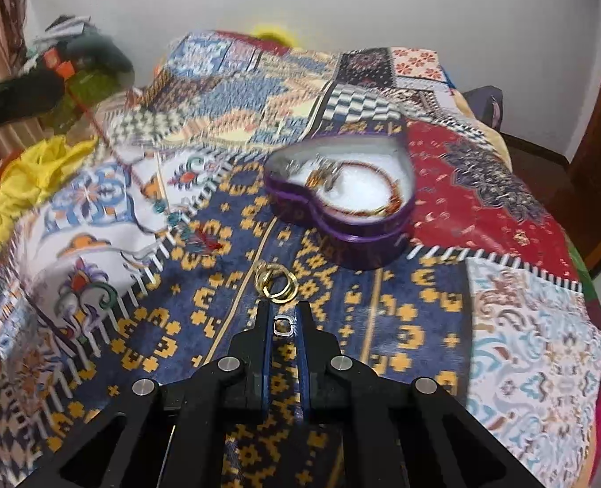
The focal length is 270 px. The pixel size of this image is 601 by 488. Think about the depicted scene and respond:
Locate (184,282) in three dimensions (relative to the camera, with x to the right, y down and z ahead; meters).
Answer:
(-0.069, 0.023, 0.152)

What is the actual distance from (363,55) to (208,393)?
0.758m

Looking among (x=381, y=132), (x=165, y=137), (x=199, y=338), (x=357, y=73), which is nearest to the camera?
(x=199, y=338)

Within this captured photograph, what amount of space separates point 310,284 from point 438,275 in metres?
0.071

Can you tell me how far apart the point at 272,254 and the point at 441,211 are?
117 mm

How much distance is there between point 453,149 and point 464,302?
16.2 centimetres

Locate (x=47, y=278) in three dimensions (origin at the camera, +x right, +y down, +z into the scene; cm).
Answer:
(-16.8, 2.4, 12.2)

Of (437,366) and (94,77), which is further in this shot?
(94,77)

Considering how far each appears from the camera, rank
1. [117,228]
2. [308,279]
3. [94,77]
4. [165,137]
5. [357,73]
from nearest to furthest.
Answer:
[308,279]
[117,228]
[165,137]
[357,73]
[94,77]

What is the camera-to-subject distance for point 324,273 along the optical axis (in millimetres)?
149

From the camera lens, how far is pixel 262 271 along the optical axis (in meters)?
0.154

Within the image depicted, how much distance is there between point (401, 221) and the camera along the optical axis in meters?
0.132

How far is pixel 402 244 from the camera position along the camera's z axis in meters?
0.146

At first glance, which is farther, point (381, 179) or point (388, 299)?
point (381, 179)

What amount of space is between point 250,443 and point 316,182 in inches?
5.97

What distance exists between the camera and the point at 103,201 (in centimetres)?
18.1

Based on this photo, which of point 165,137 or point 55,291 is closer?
point 55,291

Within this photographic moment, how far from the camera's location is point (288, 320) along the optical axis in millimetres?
128

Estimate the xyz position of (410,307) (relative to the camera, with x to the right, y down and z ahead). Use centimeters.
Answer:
(5.5, 3.1, 12.5)

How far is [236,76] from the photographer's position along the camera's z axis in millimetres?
483

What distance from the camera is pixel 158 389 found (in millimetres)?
61

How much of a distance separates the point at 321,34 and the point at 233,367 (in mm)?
1452

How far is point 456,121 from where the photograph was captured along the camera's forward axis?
0.354 m
